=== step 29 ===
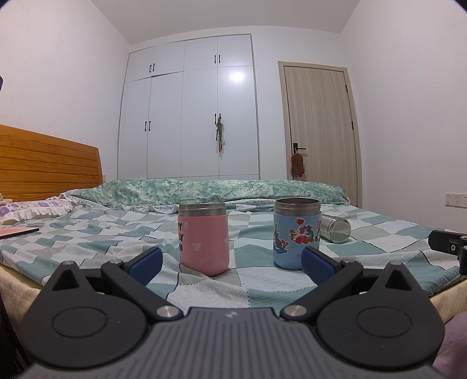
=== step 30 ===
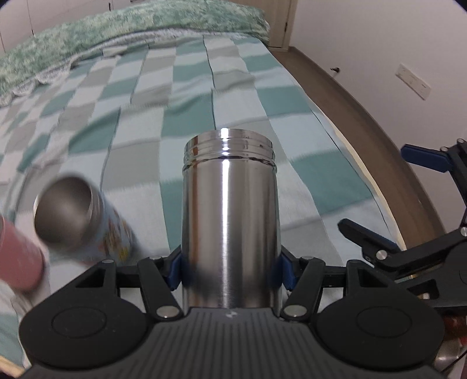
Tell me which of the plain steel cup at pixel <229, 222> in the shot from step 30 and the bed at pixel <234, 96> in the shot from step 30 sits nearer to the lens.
The plain steel cup
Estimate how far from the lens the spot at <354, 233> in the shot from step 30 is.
0.14 meters
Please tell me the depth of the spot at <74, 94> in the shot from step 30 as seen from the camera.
0.44 meters
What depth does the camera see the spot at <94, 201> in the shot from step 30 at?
0.16 meters
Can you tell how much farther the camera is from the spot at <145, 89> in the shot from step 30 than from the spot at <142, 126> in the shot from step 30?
0.08 meters
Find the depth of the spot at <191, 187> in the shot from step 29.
1.31 meters
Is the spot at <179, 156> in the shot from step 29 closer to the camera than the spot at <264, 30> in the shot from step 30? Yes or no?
No
